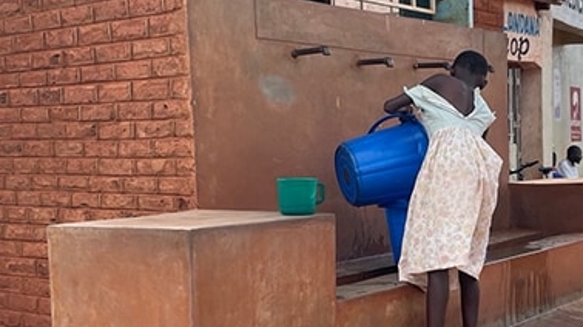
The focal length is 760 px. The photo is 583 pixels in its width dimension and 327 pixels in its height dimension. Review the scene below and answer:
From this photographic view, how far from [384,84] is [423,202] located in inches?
58.2

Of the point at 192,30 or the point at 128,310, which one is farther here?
the point at 192,30

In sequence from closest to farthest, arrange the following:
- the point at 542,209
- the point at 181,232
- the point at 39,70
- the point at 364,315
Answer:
the point at 181,232, the point at 364,315, the point at 39,70, the point at 542,209

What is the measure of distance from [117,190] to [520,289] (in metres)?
2.35

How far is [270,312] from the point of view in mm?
3086

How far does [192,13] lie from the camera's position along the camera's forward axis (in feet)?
12.0

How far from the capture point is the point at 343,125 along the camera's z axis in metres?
4.55

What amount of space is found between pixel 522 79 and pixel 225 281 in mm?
8017

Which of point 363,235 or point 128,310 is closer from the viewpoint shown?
point 128,310

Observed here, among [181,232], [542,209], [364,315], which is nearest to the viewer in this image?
[181,232]

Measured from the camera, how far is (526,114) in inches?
398

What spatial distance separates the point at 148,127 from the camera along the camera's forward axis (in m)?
3.85

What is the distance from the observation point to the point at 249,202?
13.1 feet

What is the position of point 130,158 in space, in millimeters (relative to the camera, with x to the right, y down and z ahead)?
(-796, -32, 3958)

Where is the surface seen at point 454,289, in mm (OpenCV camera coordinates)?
(852, 656, 3972)

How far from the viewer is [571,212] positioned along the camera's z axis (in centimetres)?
554

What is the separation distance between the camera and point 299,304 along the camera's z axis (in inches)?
126

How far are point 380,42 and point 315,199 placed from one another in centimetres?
179

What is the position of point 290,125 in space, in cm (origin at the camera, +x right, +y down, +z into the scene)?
(0, -21, 421)

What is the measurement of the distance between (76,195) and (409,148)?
1.80 meters

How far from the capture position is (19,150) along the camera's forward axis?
4.54 m

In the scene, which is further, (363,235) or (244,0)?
(363,235)

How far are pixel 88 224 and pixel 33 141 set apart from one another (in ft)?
4.87
